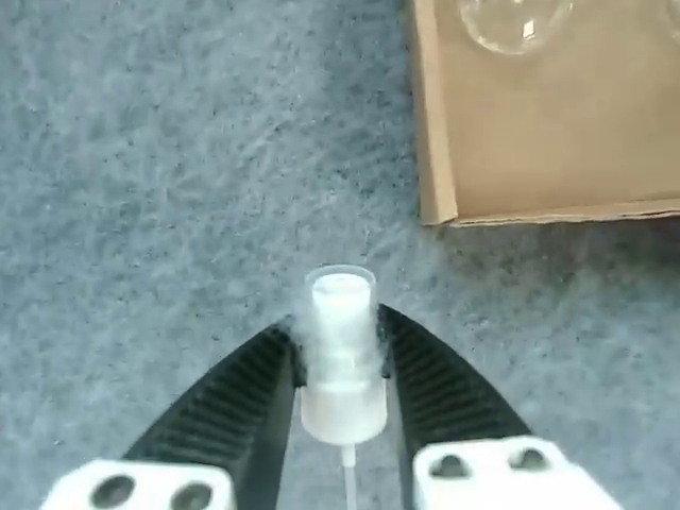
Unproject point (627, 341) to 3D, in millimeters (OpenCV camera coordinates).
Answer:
(103, 31, 172)

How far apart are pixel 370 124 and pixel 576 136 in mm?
71

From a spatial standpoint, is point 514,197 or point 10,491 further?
point 10,491

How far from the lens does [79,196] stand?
0.593ft

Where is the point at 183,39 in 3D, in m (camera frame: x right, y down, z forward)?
(-0.056, -0.078, 0.175)

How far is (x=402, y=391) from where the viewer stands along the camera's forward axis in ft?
0.330

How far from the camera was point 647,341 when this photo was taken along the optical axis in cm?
17.2

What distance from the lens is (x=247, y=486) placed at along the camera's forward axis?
7.9cm

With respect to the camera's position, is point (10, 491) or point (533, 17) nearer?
point (533, 17)

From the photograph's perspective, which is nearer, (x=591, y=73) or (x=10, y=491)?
(x=591, y=73)

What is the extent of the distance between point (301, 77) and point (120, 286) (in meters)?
0.103

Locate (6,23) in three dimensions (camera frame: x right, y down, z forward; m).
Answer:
(-0.125, -0.086, 0.178)

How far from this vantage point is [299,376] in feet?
0.395

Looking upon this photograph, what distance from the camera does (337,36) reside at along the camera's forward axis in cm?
17.1

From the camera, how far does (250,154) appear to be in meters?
0.176

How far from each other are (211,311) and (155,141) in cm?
6.6

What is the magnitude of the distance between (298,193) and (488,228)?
70 millimetres

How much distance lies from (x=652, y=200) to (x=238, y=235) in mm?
146

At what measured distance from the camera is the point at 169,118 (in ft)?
0.580

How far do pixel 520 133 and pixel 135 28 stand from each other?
143 mm

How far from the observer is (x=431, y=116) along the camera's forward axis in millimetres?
131
